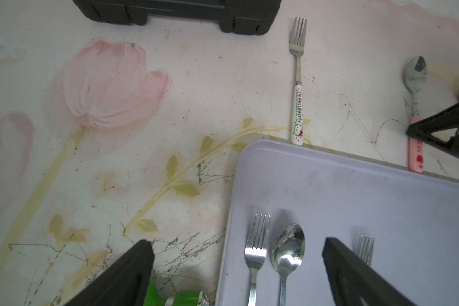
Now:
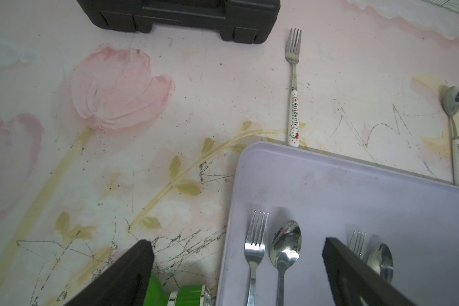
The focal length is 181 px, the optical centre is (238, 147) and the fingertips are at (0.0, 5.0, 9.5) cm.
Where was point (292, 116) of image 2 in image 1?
[296, 112]
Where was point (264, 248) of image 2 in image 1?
[265, 253]
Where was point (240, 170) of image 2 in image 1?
[240, 169]
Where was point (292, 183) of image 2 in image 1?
[296, 184]
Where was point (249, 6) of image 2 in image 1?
out of view
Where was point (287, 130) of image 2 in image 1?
[291, 127]
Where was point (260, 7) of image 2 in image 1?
out of view
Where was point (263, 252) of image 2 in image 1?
[265, 256]
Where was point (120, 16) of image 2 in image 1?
[112, 7]
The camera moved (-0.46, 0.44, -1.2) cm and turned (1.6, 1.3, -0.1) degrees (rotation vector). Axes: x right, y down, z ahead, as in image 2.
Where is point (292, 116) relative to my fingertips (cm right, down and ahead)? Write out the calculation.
In image 1: (296, 112)
Lens distortion: small
Without the rotation = (296, 112) rotated by (-1.6, -1.3, 0.1) degrees = (291, 118)
Shift in y = 118 − 116 = 2 px, too small to triangulate
Depth by eye ≈ 24.9 cm
Right of the camera ≈ 7.5 cm
Down from the camera ≈ -4.0 cm
Offset = (right, down, depth) − fingertips = (7.5, -4.0, 24.9) − (0.0, 5.0, 9.5) = (7.5, -9.0, 15.4) cm
If I closed now, would that point be between the fingertips? no
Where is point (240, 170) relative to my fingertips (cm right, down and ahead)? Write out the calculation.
In image 1: (240, 169)
Lens distortion: small
Without the rotation = (240, 169) rotated by (-1.6, -1.3, 0.1) degrees = (236, 174)
Shift in x = 236 − 240 = -4 px, too small to triangulate
Depth by eye ≈ 22.3 cm
Right of the camera ≈ 0.3 cm
Down from the camera ≈ 2.6 cm
Offset = (right, down, depth) − fingertips = (0.3, 2.6, 22.3) − (0.0, 5.0, 9.5) = (0.3, -2.4, 12.8) cm
If I closed now, would that point be between the fingertips? no
